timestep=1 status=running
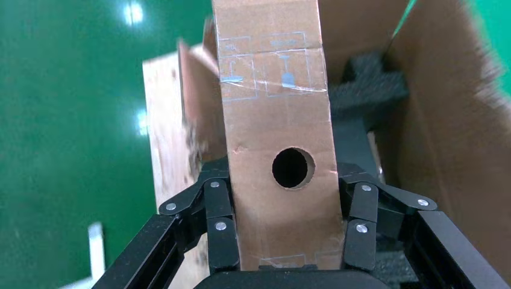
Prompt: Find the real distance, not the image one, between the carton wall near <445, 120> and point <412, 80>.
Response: 78 mm.

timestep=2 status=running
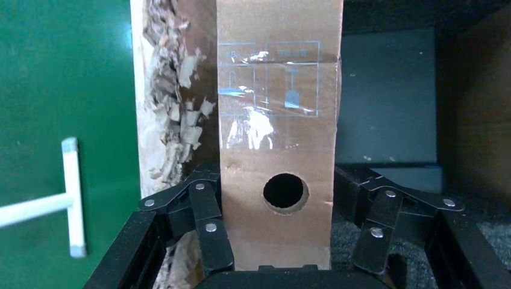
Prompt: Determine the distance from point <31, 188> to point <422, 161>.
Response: 588 mm.

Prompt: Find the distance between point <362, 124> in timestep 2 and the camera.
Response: 361 mm.

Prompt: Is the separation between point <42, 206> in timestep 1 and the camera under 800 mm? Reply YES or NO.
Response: YES.

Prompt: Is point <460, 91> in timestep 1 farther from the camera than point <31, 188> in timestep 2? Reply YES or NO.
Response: NO.

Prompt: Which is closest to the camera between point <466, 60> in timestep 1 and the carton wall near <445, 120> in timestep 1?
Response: Point <466, 60> in timestep 1.

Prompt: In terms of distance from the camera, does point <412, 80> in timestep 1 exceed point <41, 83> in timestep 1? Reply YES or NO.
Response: NO.

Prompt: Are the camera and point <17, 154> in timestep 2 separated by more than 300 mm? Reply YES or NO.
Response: YES.

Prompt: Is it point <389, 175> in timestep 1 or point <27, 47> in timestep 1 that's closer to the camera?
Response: Point <389, 175> in timestep 1.

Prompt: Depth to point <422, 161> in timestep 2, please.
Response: 357 mm.

